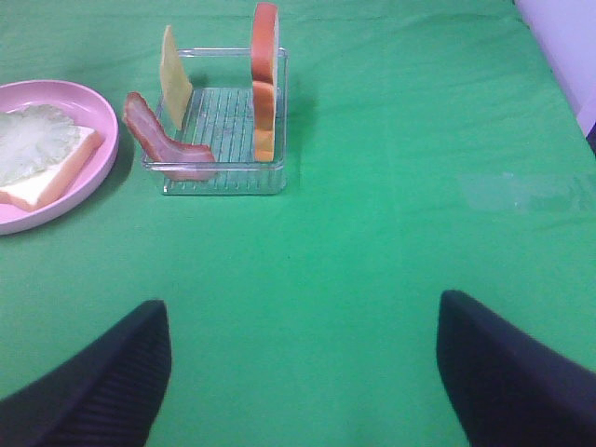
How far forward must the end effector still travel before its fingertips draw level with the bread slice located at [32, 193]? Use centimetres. Around 31.5 centimetres.
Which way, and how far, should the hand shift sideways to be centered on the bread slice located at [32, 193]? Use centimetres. 24.0 centimetres left.
